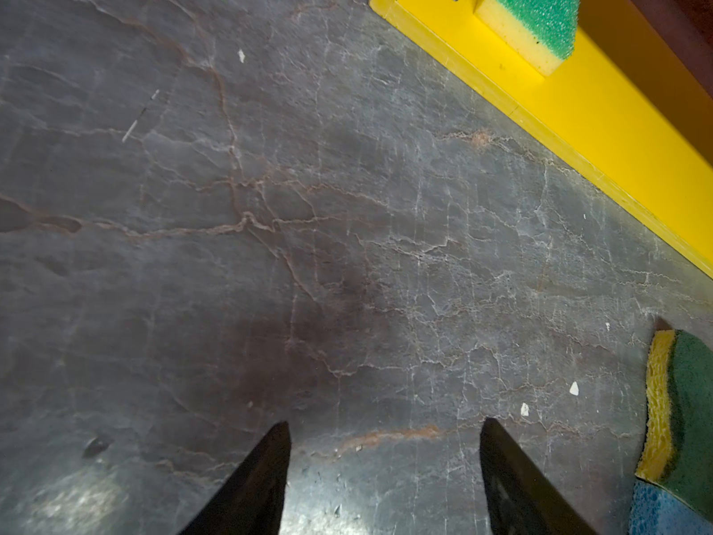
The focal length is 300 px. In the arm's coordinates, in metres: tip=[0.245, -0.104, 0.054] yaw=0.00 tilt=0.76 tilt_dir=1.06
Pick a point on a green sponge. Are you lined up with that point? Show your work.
Green sponge: at (681, 463)
Going straight down, the gripper lands at: (338, 404)
Error right in the picture: about 0.237 m
Error up in the picture: about -0.056 m
Picture right, in the arm's axes = (cos(yaw), sin(yaw)) = (cos(0.00), sin(0.00)) = (1.000, 0.000)
Picture up, in the arm's axes = (-sin(yaw), cos(yaw)) = (0.000, 1.000)
Move = error right * picture right + error up * picture up = 0.237 * (1.000, 0.000) + (-0.056) * (0.000, 1.000) = (0.237, -0.056) m
Goal = tip + move = (0.245, -0.104) + (0.237, -0.056) = (0.482, -0.160) m
Distance to move = sqrt(0.237^2 + (-0.056)^2) = 0.244 m
Lined up (within 0.02 m)? 0.244 >= 0.02, so no
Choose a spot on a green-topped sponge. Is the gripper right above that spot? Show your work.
Green-topped sponge: at (535, 25)
Going straight down, the gripper lands at: (338, 404)
Error right in the picture: about 0.114 m
Error up in the picture: about 0.207 m
Picture right, in the arm's axes = (cos(yaw), sin(yaw)) = (cos(0.00), sin(0.00)) = (1.000, 0.000)
Picture up, in the arm's axes = (-sin(yaw), cos(yaw)) = (0.000, 1.000)
Move = error right * picture right + error up * picture up = 0.114 * (1.000, 0.000) + 0.207 * (0.000, 1.000) = (0.114, 0.207) m
Goal = tip + move = (0.245, -0.104) + (0.114, 0.207) = (0.359, 0.103) m
Distance to move = sqrt(0.114^2 + 0.207^2) = 0.236 m
Lined up (within 0.02 m)? 0.236 >= 0.02, so no
